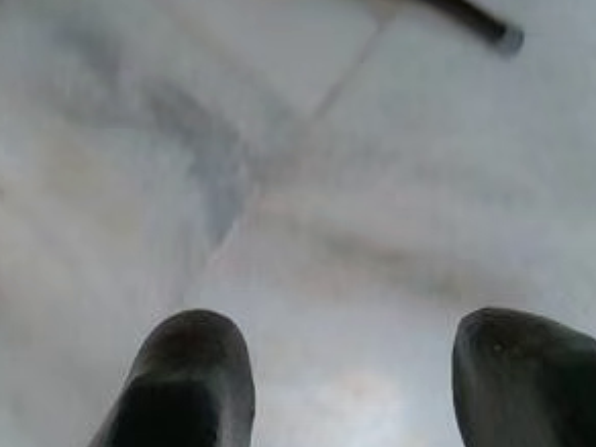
the spot at pixel <584, 88> depth (centimeters)	73
the spot at pixel <186, 203> distance from lens (centimeters)	69
depth at the spot at pixel <223, 235> (centimeters)	68
the spot at pixel <543, 409> depth from viewpoint (centimeters)	7
camera-to-spot at pixel <292, 337> distance (centimeters)	66
